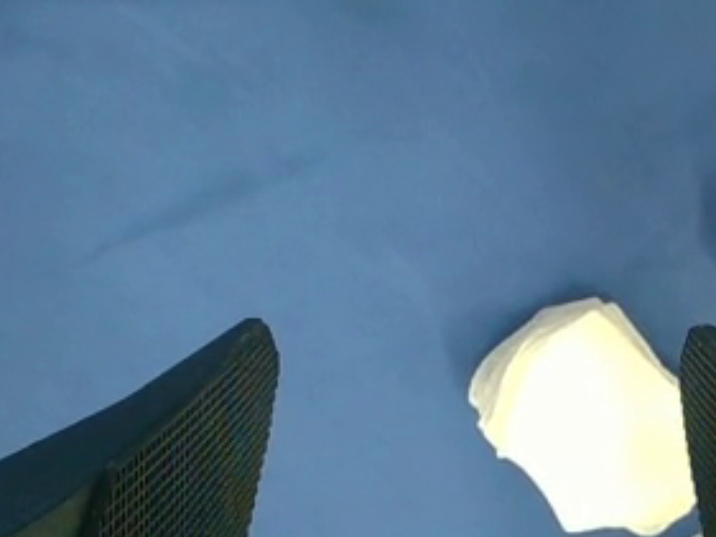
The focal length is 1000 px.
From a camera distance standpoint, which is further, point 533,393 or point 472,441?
point 472,441

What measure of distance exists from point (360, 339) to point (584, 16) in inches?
4.39

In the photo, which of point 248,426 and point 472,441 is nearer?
point 248,426

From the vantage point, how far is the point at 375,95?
0.250m

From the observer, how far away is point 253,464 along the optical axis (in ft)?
0.464

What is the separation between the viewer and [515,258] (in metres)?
0.268

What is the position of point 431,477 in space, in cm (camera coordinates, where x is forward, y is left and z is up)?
(31.0, -2.3, -6.4)

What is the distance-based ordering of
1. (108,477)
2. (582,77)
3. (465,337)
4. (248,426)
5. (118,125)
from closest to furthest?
1. (108,477)
2. (248,426)
3. (582,77)
4. (118,125)
5. (465,337)

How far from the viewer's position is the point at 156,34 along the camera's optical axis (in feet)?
0.815

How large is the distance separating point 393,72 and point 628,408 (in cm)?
11.2

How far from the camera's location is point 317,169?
262 mm

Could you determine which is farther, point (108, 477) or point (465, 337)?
point (465, 337)

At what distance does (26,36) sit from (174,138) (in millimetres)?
43

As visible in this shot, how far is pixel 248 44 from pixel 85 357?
0.110 metres

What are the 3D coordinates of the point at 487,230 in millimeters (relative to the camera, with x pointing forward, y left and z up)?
(265, -35, 10)

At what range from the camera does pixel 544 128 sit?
0.249 metres

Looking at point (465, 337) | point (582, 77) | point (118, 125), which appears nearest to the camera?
point (582, 77)

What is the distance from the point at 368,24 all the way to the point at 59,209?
99mm

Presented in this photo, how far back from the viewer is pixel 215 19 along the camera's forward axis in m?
0.245

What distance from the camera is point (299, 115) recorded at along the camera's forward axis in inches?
10.04

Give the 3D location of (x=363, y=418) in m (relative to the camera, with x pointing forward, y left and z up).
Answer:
(0.302, -0.002, -0.044)

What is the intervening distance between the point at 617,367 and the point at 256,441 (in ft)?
0.486

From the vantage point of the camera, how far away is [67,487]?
0.089 meters
